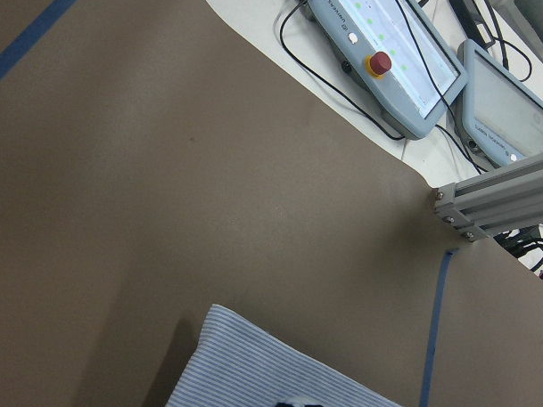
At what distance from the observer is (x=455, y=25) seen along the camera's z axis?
0.81 m

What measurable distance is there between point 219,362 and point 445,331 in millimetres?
240

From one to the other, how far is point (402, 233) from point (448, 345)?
11.3 cm

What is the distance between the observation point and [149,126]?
0.29 meters

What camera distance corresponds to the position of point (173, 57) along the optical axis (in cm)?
31.7

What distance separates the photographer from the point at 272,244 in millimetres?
318

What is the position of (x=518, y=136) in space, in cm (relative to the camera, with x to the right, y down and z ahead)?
(44.9, -12.2, 75.2)

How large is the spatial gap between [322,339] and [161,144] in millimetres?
188

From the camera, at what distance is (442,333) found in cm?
39.1

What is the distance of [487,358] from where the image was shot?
41.6 centimetres

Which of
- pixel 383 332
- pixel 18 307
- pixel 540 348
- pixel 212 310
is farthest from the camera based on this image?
pixel 540 348

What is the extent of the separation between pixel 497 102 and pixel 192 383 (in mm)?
734

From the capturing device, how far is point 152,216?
0.899 ft

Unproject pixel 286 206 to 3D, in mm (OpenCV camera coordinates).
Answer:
(12, 2, 335)

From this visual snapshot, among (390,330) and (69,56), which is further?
(390,330)

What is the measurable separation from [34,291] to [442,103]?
1.990 feet

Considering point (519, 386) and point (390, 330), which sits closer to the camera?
point (390, 330)

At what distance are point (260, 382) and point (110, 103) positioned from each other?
0.21m

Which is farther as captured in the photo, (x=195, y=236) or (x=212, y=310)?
(x=195, y=236)

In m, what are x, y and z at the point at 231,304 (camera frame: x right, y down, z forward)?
(-0.028, 0.070, 0.286)

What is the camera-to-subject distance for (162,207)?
0.28m

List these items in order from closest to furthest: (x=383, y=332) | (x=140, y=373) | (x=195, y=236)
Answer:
(x=140, y=373), (x=195, y=236), (x=383, y=332)

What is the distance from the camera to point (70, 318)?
0.763ft
